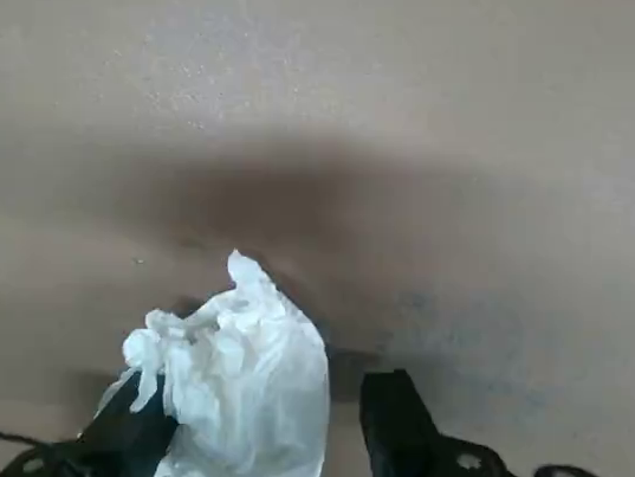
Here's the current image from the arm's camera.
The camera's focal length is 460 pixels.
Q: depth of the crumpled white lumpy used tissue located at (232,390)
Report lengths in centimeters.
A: 12.3
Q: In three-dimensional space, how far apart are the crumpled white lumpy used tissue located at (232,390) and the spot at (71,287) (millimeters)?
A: 73
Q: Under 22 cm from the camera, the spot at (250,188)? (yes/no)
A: Yes
